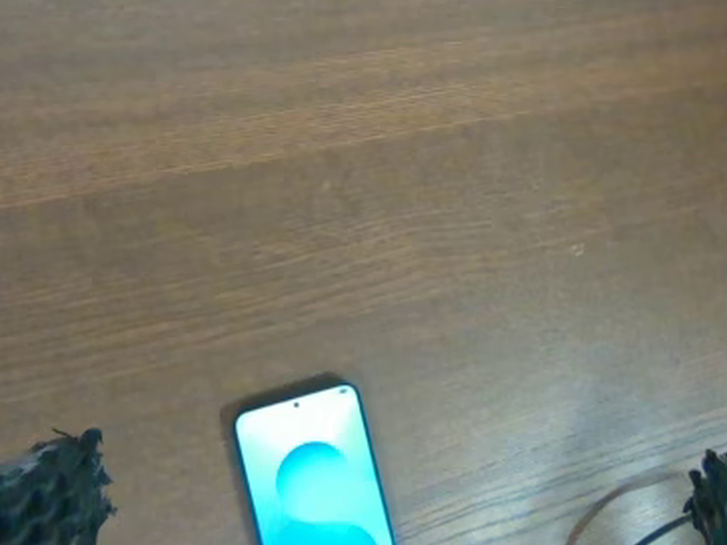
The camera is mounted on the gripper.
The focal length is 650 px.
Which sits further from the lens, point [572, 318] or point [88, 468]? -> point [572, 318]
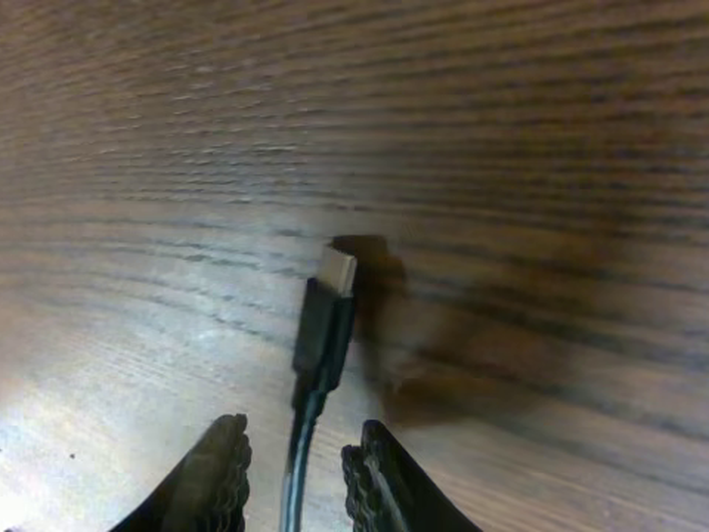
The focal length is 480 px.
Which sits further from the lens, point [167, 89] or point [399, 113]? -> point [167, 89]
